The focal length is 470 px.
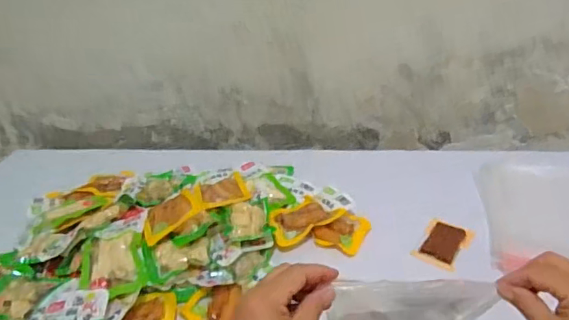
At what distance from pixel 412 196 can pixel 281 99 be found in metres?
0.416

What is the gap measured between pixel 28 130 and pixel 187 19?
20.05 inches

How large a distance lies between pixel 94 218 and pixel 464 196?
0.582m

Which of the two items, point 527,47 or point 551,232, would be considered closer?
point 551,232

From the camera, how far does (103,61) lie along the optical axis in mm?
1144

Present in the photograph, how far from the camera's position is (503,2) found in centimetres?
86.9

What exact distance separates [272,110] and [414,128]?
1.095 feet

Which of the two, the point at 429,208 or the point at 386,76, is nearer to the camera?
the point at 429,208

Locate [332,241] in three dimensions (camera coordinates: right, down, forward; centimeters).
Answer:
(7.5, 11.9, 71.3)

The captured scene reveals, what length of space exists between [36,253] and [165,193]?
0.190 m

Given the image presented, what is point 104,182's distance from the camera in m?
0.892

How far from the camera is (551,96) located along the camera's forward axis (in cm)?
94.4

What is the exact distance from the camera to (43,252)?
27.45 inches

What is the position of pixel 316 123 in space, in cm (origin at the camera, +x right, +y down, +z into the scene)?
(8.0, -8.7, 109.2)

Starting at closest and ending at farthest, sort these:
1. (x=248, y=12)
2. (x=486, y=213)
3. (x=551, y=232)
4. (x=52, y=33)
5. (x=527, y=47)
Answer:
(x=551, y=232)
(x=486, y=213)
(x=527, y=47)
(x=248, y=12)
(x=52, y=33)

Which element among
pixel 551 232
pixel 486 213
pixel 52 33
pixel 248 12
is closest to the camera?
pixel 551 232

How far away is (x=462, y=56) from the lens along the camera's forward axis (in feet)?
3.106

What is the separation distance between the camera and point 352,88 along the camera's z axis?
103.2 centimetres

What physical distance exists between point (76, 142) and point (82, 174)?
30.2 centimetres

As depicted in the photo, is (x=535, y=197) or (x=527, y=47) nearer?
(x=535, y=197)

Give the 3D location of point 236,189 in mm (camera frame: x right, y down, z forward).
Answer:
(-74, 45, 794)

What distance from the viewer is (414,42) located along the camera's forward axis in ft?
3.145

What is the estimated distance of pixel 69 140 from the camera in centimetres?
123.5
